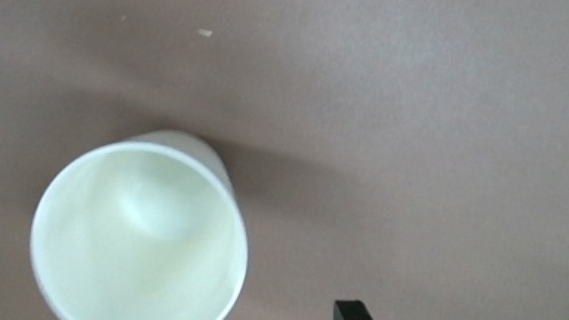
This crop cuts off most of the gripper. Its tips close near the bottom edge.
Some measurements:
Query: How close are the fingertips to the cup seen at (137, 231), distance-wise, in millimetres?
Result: About 111 millimetres.
